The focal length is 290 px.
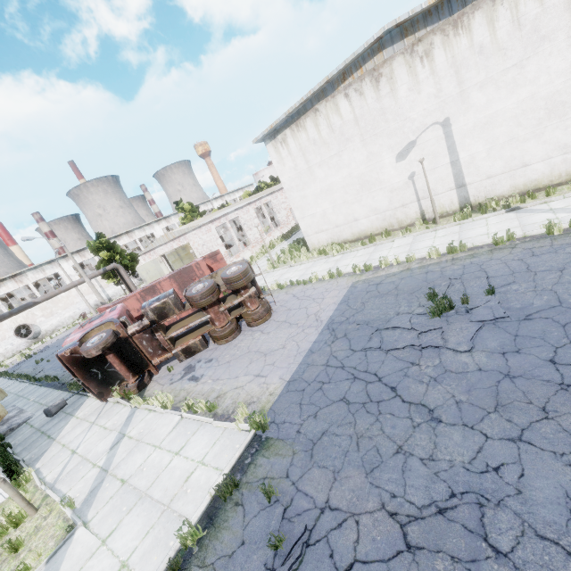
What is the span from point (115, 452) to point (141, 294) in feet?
30.3

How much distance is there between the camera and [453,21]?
453 inches

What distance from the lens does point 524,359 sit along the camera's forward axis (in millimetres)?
5547

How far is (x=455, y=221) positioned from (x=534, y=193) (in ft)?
11.1

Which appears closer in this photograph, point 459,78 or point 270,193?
point 459,78

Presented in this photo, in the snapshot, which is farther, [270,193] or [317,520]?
[270,193]

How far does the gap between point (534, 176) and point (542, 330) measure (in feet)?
34.0

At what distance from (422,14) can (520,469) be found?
1605 cm

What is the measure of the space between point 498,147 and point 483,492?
46.6 feet

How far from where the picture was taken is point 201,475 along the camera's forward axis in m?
6.39

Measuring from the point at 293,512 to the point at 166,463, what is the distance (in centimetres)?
401

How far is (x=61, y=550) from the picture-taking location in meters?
6.06

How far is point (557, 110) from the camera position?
37.1ft

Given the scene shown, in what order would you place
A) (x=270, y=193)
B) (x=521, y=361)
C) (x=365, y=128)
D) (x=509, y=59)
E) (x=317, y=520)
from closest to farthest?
1. (x=317, y=520)
2. (x=521, y=361)
3. (x=509, y=59)
4. (x=365, y=128)
5. (x=270, y=193)

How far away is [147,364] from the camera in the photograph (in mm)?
12258

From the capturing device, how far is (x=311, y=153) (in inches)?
661

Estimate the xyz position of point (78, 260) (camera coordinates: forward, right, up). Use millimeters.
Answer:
(46688, -33775, 4012)

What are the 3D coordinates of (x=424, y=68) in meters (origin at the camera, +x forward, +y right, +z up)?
(12.60, 6.12, 9.59)

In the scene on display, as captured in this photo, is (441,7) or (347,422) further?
(441,7)

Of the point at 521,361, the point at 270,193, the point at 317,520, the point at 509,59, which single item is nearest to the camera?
the point at 317,520

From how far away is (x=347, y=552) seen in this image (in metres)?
4.01

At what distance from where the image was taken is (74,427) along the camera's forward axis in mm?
11297

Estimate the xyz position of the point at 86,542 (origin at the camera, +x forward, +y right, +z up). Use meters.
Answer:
(6.00, -4.19, -5.41)
